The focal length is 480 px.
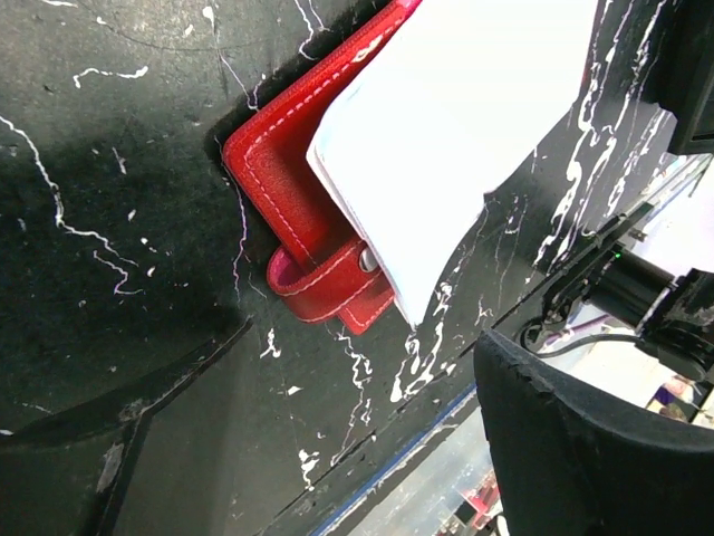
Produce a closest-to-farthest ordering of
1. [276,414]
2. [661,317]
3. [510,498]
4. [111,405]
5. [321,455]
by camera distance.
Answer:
[111,405]
[510,498]
[276,414]
[321,455]
[661,317]

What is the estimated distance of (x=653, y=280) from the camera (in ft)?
1.39

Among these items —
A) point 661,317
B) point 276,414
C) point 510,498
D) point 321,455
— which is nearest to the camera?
point 510,498

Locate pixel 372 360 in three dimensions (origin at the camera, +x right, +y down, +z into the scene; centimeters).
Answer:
(0.7, 4.4, 23.1)

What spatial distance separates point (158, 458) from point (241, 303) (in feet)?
0.22

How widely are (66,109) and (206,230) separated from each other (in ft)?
0.14

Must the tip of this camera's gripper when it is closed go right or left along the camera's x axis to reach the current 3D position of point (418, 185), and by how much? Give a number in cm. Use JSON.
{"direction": "right", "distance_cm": 1.9}

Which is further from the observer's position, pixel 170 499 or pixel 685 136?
pixel 685 136

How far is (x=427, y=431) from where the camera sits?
369 mm

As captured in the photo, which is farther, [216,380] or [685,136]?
[685,136]

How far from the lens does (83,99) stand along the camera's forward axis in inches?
3.44

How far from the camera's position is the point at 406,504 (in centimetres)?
45.6

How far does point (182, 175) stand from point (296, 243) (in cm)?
3.9

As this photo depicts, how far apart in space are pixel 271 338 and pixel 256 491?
9.8cm

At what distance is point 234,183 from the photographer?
120 mm

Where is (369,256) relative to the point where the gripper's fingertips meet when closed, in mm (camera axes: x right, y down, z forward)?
(2, -23, 2)

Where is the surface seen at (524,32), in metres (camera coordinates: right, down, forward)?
(0.057, -0.079, 0.160)

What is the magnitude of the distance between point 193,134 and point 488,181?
0.12 meters

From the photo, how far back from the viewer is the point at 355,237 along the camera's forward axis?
150 millimetres

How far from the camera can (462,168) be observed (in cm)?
17.2

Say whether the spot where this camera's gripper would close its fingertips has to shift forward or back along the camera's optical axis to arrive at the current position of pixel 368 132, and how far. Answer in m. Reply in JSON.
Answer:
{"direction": "back", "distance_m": 0.020}

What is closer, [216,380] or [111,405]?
[111,405]

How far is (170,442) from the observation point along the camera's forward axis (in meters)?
0.09

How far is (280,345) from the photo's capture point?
0.560 feet

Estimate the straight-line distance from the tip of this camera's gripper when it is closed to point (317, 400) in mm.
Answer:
78

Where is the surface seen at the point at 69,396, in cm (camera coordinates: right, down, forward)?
(-7.1, 3.2, 12.0)
